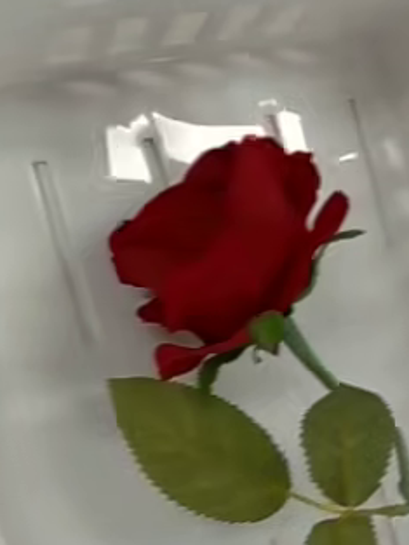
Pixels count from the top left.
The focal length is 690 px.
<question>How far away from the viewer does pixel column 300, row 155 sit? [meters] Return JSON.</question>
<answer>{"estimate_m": 0.240}</answer>
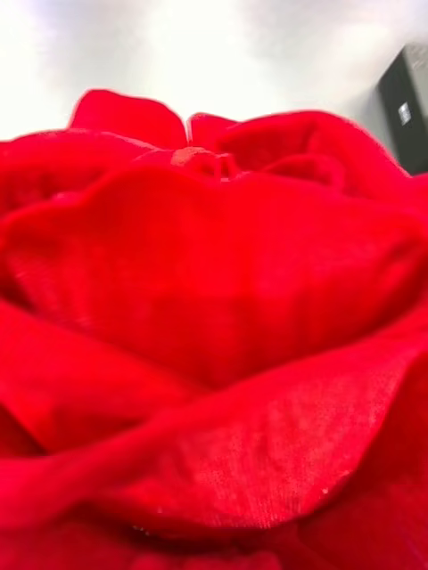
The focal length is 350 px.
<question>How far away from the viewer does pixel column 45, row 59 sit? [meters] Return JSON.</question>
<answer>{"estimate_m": 1.343}</answer>
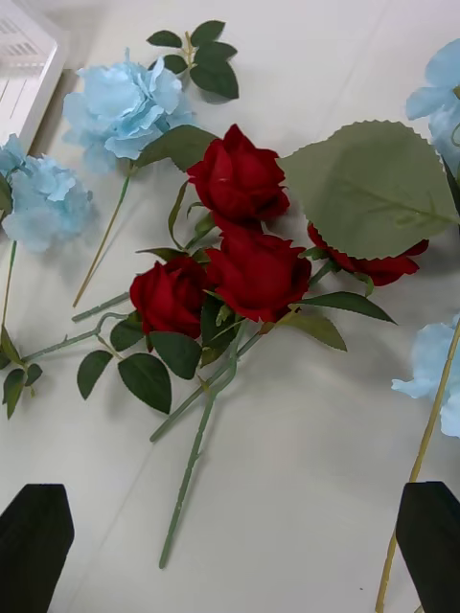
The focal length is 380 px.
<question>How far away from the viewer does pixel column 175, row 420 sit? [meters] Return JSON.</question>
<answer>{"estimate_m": 0.364}</answer>
